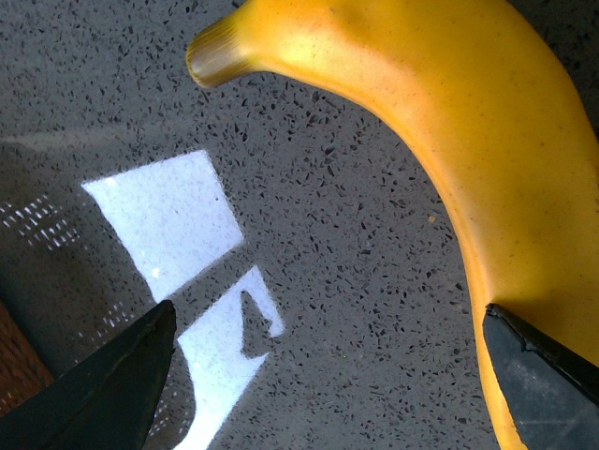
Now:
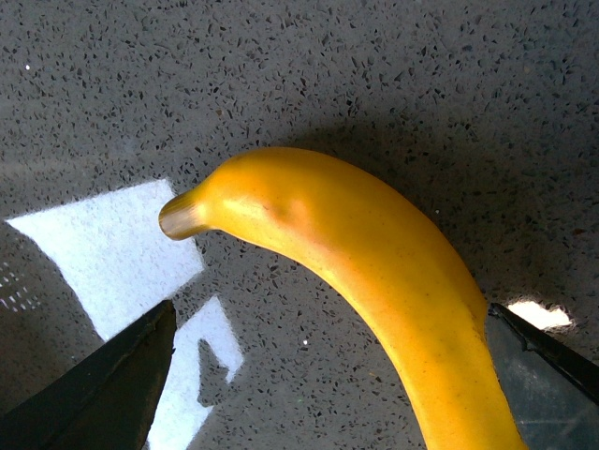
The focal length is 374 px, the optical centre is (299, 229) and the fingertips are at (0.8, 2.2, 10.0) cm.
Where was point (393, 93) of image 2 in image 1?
out of view
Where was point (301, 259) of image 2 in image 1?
[370, 94]
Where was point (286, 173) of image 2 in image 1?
out of view
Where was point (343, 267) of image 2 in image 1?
[428, 99]
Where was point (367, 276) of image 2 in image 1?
[461, 111]
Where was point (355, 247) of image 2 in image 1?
[452, 67]
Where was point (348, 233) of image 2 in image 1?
[446, 46]
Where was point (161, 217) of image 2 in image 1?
[190, 56]
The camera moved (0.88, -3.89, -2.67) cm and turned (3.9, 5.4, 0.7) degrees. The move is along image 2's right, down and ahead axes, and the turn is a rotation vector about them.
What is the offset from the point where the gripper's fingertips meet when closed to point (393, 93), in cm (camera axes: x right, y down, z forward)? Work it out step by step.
Same point in image 1: out of view, so can't triangulate
Depth by eye ≈ 13.2 cm
Right of the camera = (x - centre x) · depth / focal length = (393 - 299) · 13.2 / 374 = 3.3 cm
Down from the camera = (y - centre y) · depth / focal length = (93 - 229) · 13.2 / 374 = -4.8 cm
Offset = (right, down, depth) - fingertips = (3.3, -4.8, 13.2) - (0.8, 2.2, 10.0) = (2.5, -7.0, 3.2) cm
Would the fingertips close on that exact spot? no
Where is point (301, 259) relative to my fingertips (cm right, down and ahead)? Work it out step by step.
Same point in image 1: (370, 94)
Lens distortion: small
With the camera's turn undone = (370, 94) rotated by (-3.9, -5.4, -0.7) degrees = (331, 123)
Shift in y = 123 - 259 = -136 px
Pixels from centre = 123 - 229 = -106 px
Depth = (focal length · move down - pixels from centre · move ahead) / shift = (374 · (-3.89) - (-106) · (-2.67)) / (-136) = (-1454.86 - 283.02) / (-136) = -1737.88 / (-136) = 12.8 cm
Right of the camera = (x - centre x) · depth / focal length = (301 - 299) · 12.8 / 374 = 0.1 cm
Down from the camera = (y - centre y) · depth / focal length = (259 - 229) · 12.8 / 374 = 1.0 cm
Offset = (right, down, depth) - fingertips = (0.1, 1.0, 12.8) - (0.8, 2.2, 10.0) = (-0.7, -1.2, 2.8) cm
Would the fingertips close on that exact spot? no
